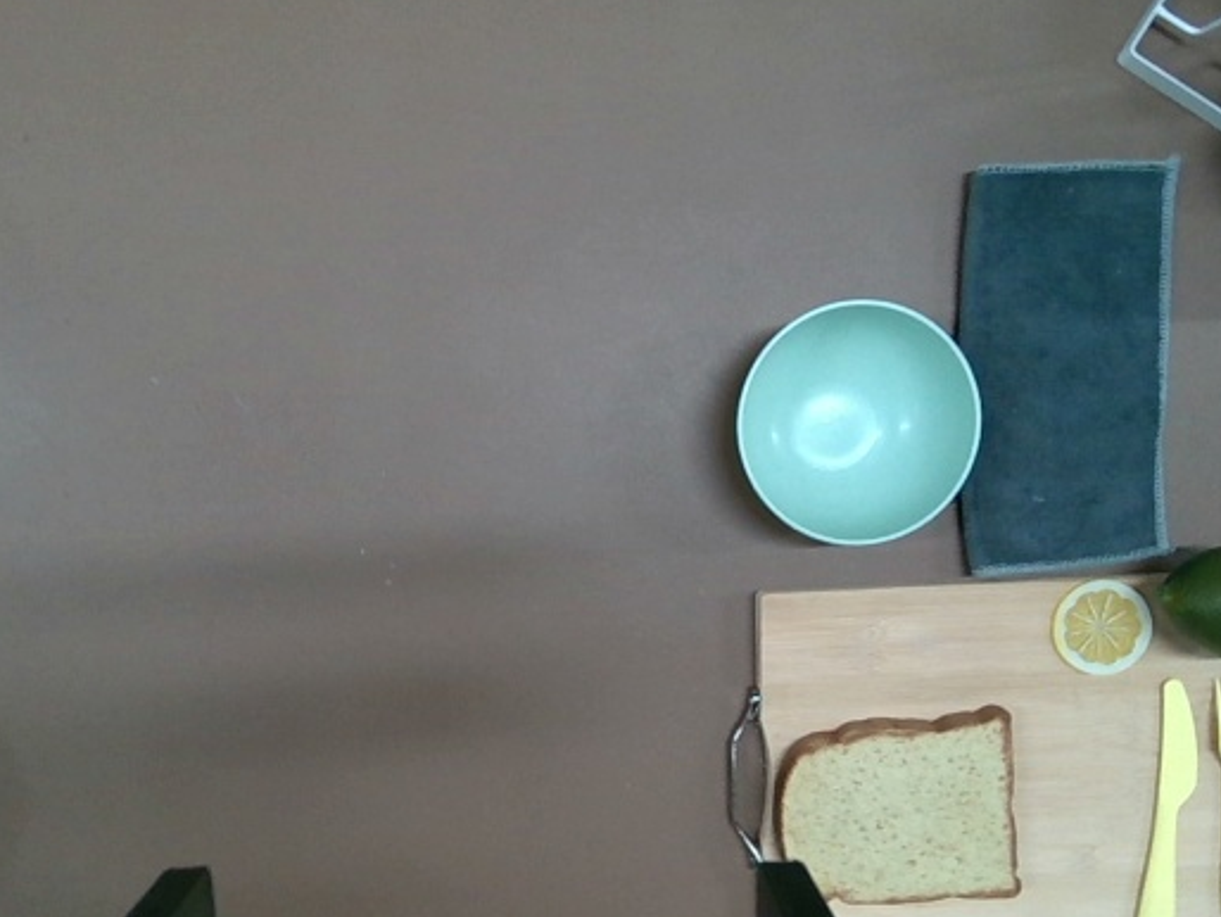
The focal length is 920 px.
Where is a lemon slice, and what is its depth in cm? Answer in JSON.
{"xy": [1101, 623], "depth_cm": 54.8}
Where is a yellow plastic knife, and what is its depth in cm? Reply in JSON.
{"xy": [1179, 742], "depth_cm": 55.5}
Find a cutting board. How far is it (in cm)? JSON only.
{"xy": [889, 652], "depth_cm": 55.5}
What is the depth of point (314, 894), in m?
0.585
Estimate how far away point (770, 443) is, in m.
0.536
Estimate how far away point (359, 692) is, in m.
0.572
